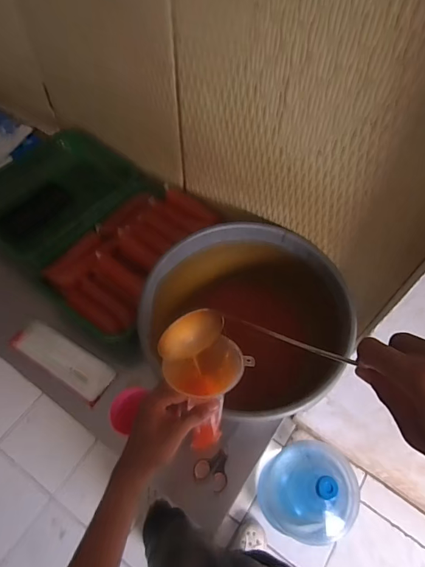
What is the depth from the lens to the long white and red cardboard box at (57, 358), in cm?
75.9
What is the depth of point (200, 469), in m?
0.676
